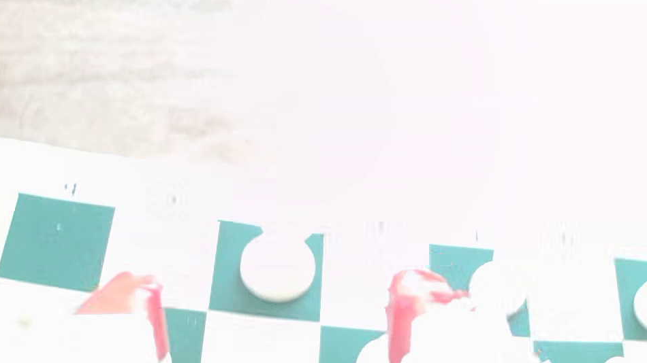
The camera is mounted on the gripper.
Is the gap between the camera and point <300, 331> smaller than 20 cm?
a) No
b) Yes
a
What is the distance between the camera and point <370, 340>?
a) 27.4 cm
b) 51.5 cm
a
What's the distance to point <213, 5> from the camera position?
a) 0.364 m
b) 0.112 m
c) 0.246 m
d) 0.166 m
a
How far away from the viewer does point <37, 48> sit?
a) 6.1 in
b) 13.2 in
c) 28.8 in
b
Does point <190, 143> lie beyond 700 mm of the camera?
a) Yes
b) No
b
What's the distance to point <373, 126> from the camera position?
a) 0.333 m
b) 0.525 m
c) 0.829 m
a
